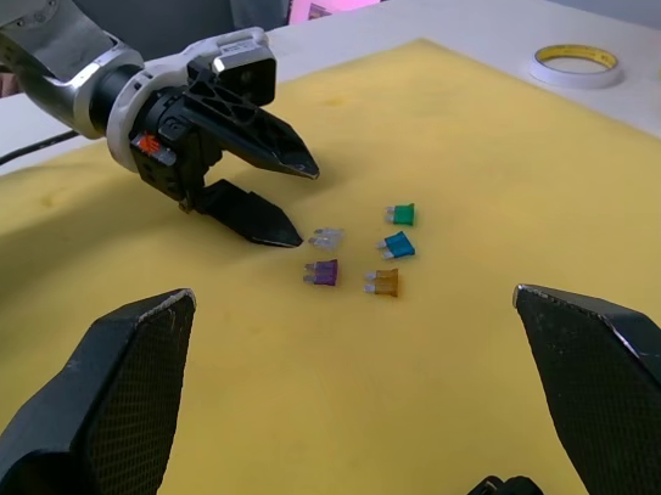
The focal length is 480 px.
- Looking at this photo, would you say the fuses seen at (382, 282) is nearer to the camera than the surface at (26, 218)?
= Yep
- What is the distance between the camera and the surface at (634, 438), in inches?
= 2.7
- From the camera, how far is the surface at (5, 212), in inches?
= 13.4
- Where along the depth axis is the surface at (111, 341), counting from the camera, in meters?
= 0.069
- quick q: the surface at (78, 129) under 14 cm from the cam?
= Nope
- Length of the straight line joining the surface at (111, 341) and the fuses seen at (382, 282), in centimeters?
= 20.9
